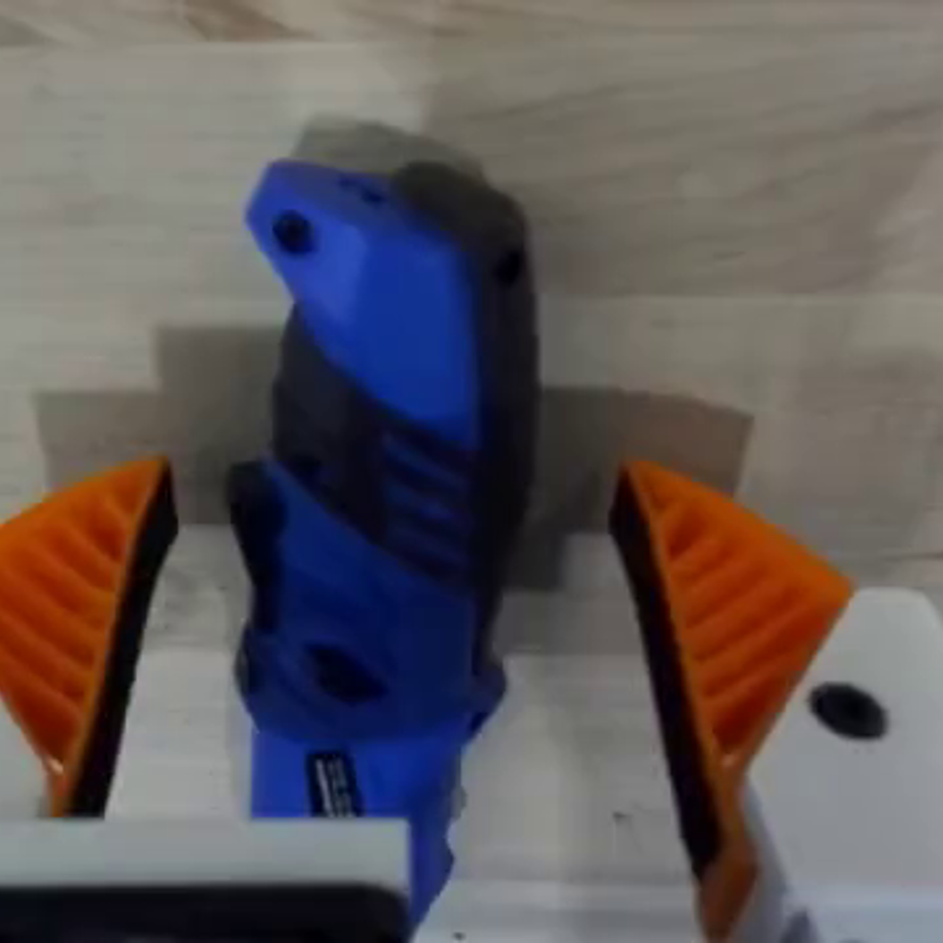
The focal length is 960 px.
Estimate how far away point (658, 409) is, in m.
0.199
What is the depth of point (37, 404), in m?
0.205
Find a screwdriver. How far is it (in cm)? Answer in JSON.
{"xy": [383, 499], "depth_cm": 16.9}
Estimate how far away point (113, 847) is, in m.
0.108
